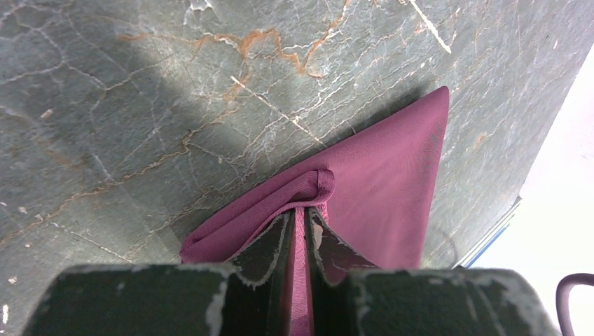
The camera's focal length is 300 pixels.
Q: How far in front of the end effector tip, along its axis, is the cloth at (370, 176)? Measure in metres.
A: 0.032
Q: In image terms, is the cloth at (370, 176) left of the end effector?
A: no
